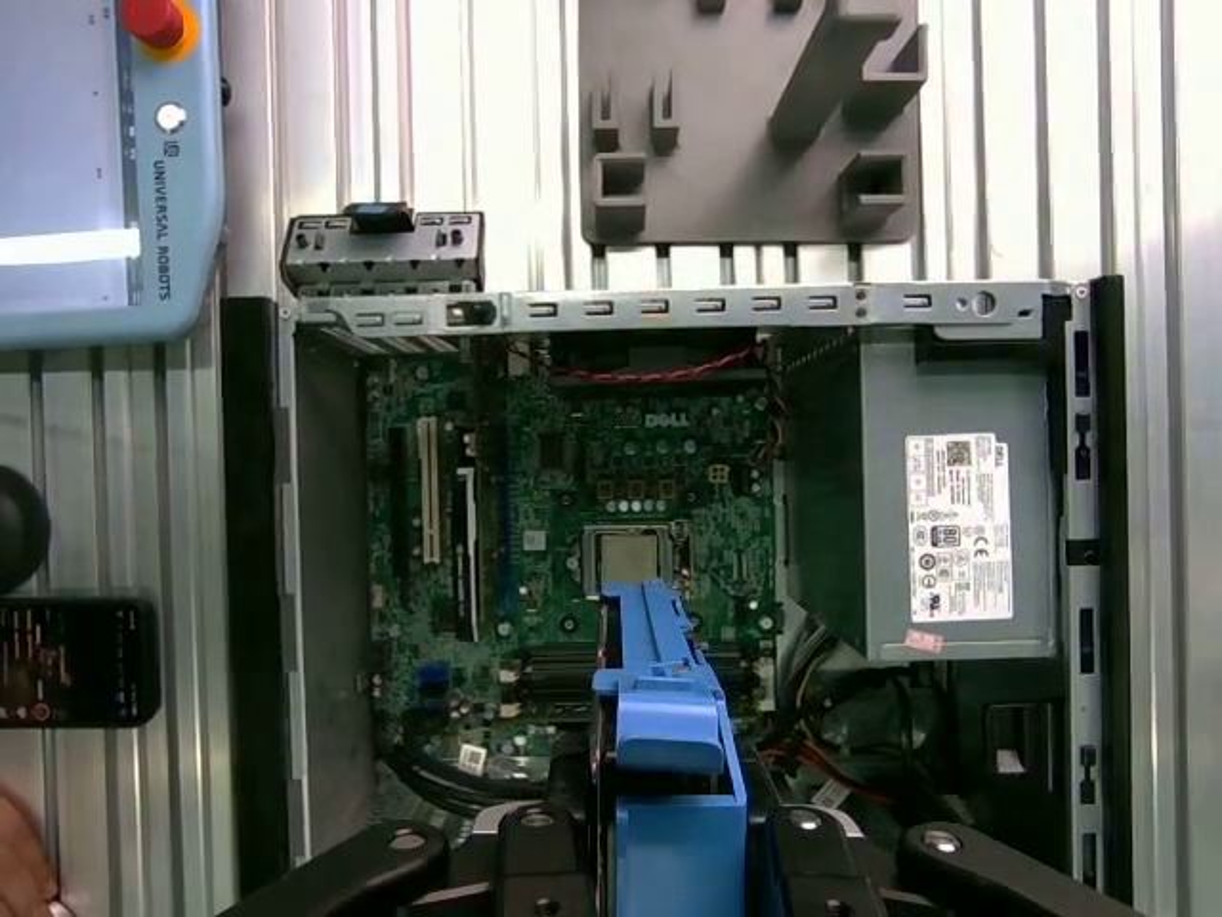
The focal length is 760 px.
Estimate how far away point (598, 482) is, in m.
0.443
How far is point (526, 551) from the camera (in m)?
0.452
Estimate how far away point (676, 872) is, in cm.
12.0
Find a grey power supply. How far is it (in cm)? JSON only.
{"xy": [955, 514], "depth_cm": 31.0}
